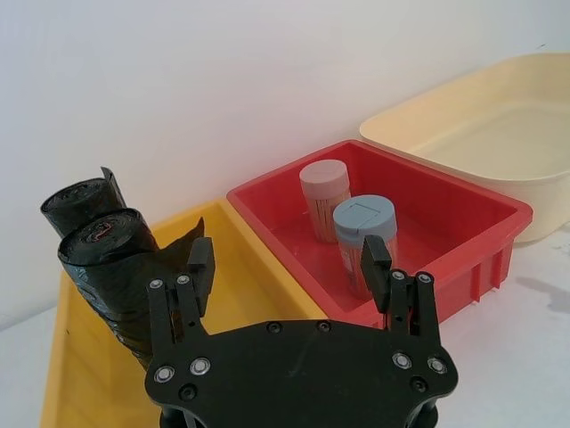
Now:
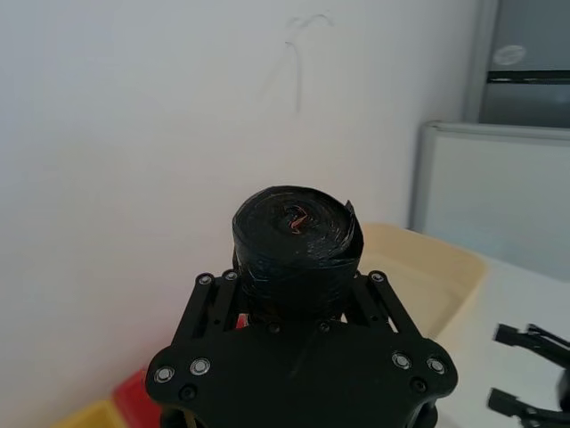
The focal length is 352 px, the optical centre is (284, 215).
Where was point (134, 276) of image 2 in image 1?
[216, 88]
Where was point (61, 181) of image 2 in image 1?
out of view
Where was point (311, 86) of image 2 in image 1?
out of view
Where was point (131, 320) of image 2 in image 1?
[216, 137]
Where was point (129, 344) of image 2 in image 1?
[217, 163]
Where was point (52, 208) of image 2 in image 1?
out of view
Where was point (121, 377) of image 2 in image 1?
[212, 197]
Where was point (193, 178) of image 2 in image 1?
out of view
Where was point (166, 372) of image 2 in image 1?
on the gripper
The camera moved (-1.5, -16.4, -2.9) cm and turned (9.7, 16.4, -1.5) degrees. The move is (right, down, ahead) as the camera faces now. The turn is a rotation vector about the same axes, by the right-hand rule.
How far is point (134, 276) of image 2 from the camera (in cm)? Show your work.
Match in image 1: (216, 88)
Lens distortion: small
Without the rotation = (216, 88) rotated by (-9.7, -16.4, 1.5) degrees = (111, 140)
Shift in y = 140 - 276 = -136 px
Pixels from centre = 140 - 215 = -75 px
Depth = (focal length * move down - pixels from centre * move ahead) / shift = (352 * (-16.4) - (-75) * (-2.9)) / (-136) = (-5772.8 - 217.5) / (-136) = -5990.3 / (-136) = 44.0 cm
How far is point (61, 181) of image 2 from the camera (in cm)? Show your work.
Match in image 1: out of view, so can't triangulate
Estimated depth ≈ 35.3 cm
